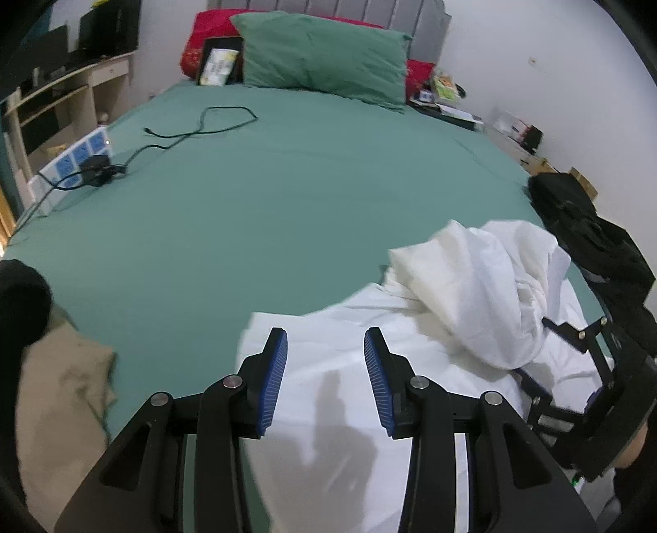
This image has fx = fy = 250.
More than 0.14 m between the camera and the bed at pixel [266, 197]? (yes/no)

Yes

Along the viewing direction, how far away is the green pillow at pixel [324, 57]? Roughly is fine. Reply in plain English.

The camera is 0.63 m from the green pillow at pixel [324, 57].

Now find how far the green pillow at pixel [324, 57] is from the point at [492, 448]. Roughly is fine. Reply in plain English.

0.97 m

